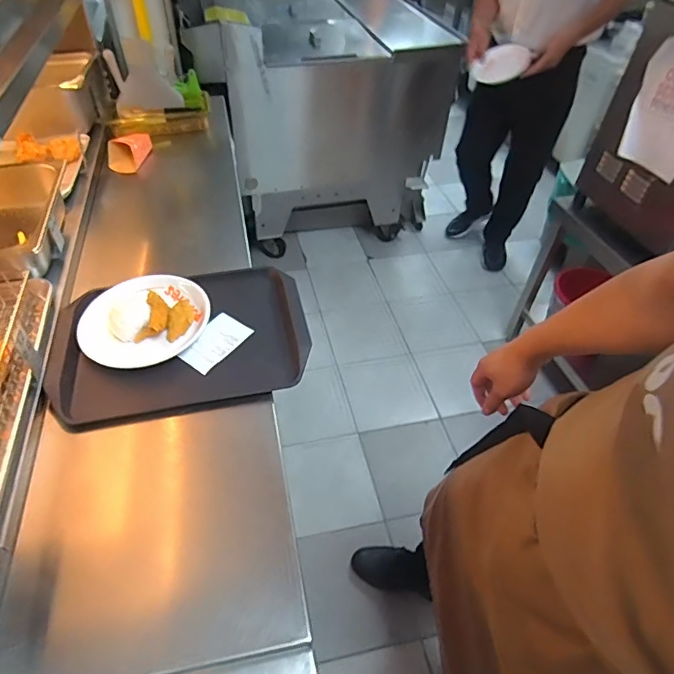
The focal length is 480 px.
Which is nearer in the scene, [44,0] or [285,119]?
[44,0]

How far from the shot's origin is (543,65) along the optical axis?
1549 millimetres

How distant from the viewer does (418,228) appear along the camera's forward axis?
251.7 centimetres

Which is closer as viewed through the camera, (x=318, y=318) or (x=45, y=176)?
(x=45, y=176)

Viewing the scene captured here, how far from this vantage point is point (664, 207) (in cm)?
137.1

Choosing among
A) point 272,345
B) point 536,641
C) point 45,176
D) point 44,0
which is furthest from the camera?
point 44,0

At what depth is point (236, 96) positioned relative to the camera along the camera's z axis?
169.1cm

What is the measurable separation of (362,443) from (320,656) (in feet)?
2.008

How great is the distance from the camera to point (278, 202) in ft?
6.848

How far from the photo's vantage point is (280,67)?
1649 mm

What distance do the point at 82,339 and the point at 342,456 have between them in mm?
1012

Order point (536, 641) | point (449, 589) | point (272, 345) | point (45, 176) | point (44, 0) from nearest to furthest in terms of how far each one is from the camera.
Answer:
1. point (536, 641)
2. point (449, 589)
3. point (272, 345)
4. point (45, 176)
5. point (44, 0)

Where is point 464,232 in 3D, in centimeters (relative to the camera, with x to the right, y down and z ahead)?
(64.4, -53.2, 244.4)

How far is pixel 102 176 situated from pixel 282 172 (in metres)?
0.880

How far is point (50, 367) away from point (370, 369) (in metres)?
1.253

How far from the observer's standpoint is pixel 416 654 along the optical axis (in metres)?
1.277

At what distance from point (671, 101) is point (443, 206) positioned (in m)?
1.436

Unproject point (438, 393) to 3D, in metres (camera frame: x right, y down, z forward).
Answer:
(0.375, 0.205, 1.829)

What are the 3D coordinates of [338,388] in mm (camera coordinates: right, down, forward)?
(2, 184, 1761)

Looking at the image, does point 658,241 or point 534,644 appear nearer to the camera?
point 534,644

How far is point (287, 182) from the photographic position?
201.9 cm

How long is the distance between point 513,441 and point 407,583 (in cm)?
94.0

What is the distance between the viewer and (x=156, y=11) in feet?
4.437
